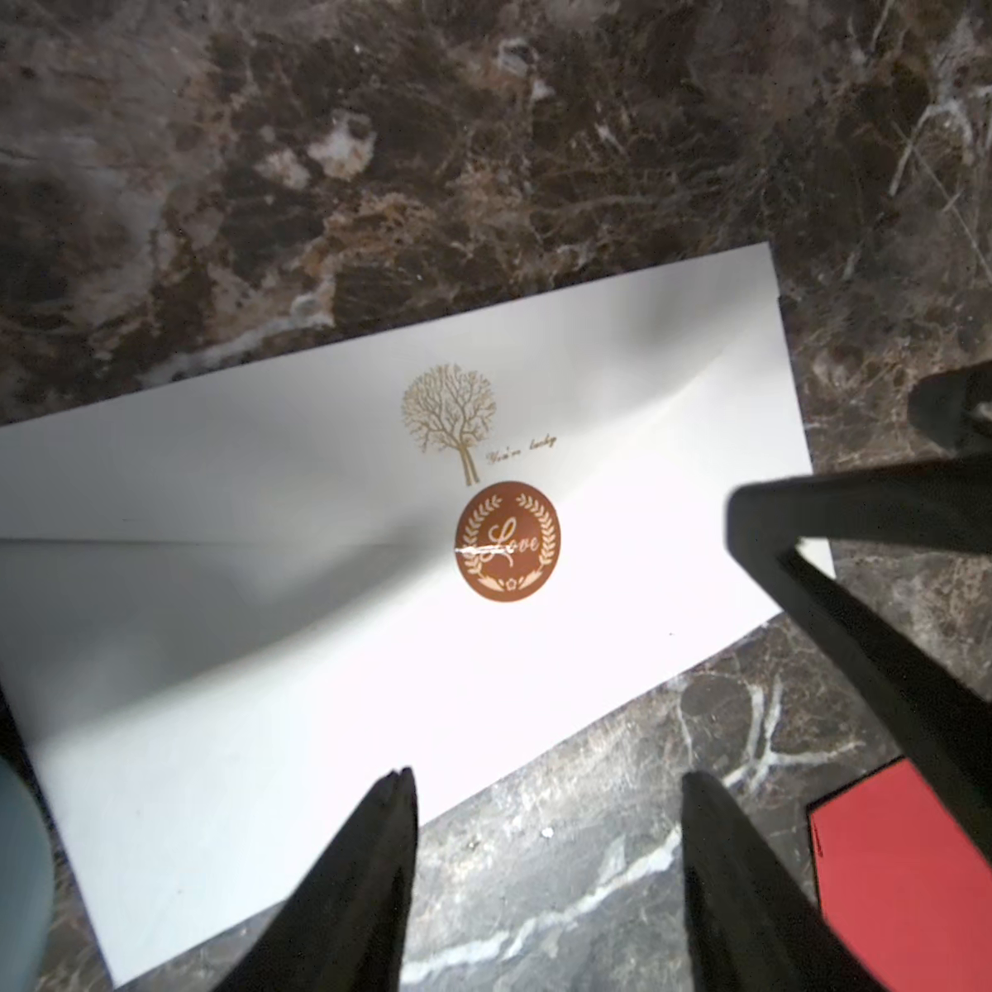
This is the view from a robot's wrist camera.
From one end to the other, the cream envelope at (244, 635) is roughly 216 millimeters.
